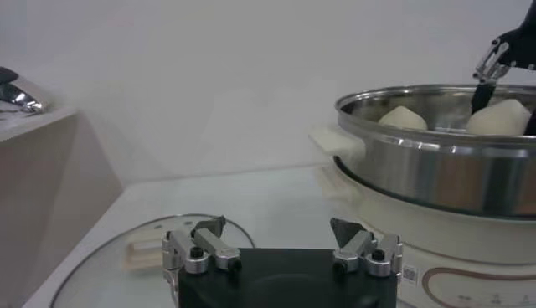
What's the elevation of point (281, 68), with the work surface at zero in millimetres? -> 252
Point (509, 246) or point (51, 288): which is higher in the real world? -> point (509, 246)
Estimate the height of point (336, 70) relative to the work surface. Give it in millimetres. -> 237
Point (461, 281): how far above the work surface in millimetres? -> 69
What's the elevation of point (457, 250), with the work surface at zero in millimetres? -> 107
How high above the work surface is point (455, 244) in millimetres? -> 114
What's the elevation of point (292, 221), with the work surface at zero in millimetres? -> 0
